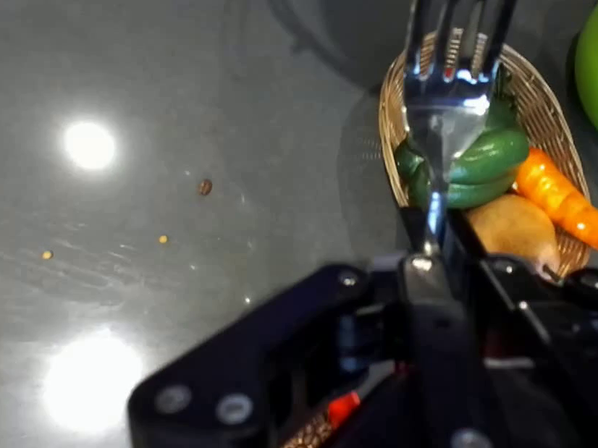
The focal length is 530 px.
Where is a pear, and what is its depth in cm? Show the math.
Pixel: (516, 230)
Endpoints: (467, 211), (558, 243)
Span in the image = √((558 - 467)² + (243 - 211)²) = 96 px
Actual span ≈ 7.2 cm
Depth = focal length · actual span / span in the image = 530 · 7.2 / 96 = 39.8 cm
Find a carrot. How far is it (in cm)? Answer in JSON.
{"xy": [594, 219], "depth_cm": 38.5}
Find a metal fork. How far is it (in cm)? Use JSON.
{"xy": [444, 113], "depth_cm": 15.2}
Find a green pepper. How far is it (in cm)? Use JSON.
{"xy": [491, 163], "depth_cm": 37.6}
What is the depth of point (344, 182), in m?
0.44
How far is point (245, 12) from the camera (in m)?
0.46
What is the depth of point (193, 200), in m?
0.41
